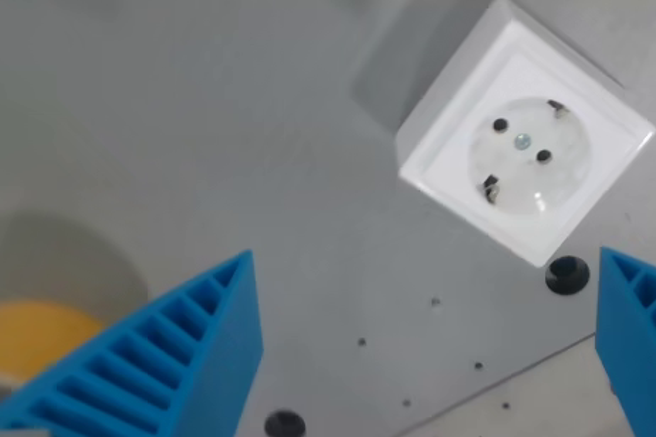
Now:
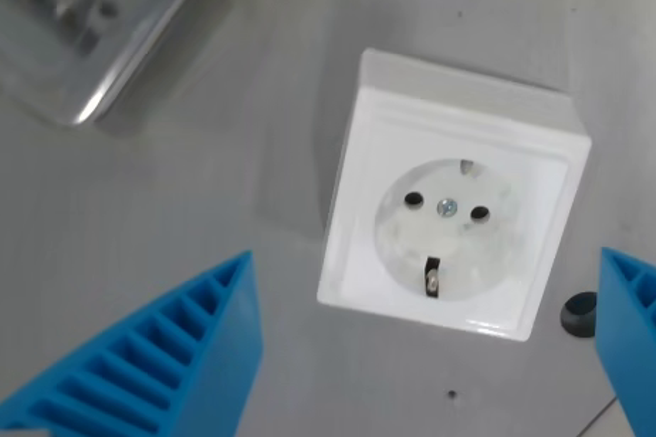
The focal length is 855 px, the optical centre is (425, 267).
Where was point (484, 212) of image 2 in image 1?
[548, 156]
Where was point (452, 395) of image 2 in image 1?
[434, 302]
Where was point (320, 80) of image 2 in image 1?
[451, 3]
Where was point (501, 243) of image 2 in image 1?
[554, 184]
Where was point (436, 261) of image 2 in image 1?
[495, 180]
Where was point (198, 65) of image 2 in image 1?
out of view
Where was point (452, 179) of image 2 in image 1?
[536, 121]
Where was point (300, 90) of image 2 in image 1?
[432, 5]
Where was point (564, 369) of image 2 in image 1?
[531, 314]
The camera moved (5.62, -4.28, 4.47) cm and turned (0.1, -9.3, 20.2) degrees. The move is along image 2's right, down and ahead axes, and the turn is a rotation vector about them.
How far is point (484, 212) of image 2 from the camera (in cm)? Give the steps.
Match in image 1: (548, 156)
Lens distortion: small
Corrected for the turn = (548, 156) rotated by (-0.1, 9.3, -20.2) degrees = (643, 92)
Shift in x = 643 − 484 = 159 px
Pixels from centre = 643 − 425 = 218 px
Depth = (focal length × move right − pixels from centre × move ahead) ÷ shift = (855 × 5.62 − 218 × 4.47) ÷ 159 = (4805.1 − 974.46) ÷ 159 = 3830.64 ÷ 159 = 24.1 cm
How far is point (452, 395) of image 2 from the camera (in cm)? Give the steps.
Match in image 1: (434, 302)
Lens distortion: small
Corrected for the turn = (434, 302) rotated by (-0.1, 9.3, -20.2) degrees = (583, 274)
Shift in x = 583 − 452 = 131 px
Pixels from centre = 583 − 425 = 158 px
Depth = (focal length × move right − pixels from centre × move ahead) ÷ shift = (855 × 5.62 − 158 × 4.47) ÷ 131 = (4805.1 − 706.26) ÷ 131 = 4098.84 ÷ 131 = 31.3 cm
